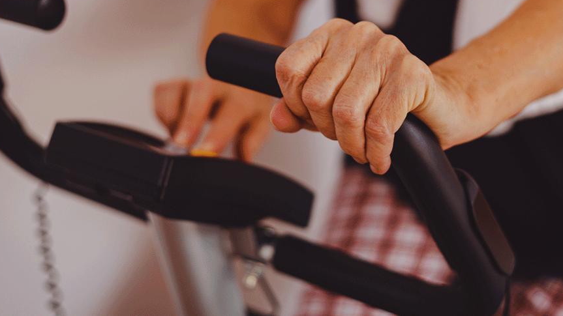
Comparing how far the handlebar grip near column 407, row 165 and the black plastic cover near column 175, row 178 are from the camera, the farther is the black plastic cover.
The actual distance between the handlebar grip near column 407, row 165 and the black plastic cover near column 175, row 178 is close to 6 inches.
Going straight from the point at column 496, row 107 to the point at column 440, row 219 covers 3 inches.
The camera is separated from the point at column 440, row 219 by 14 inches.
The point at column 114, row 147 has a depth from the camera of 16 inches.
